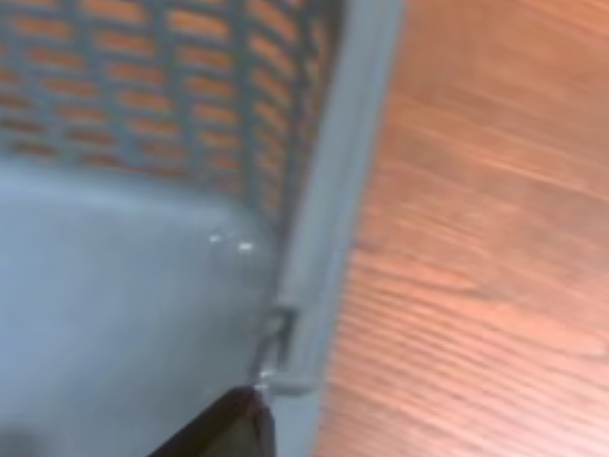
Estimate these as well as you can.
Between the point at [379, 62] and the point at [137, 317], the more distant from the lens is the point at [137, 317].
The scene depth at the point at [484, 216] is fifty-one centimetres.
The point at [137, 317] lies at a distance from the point at [379, 62] of about twenty-eight centimetres.
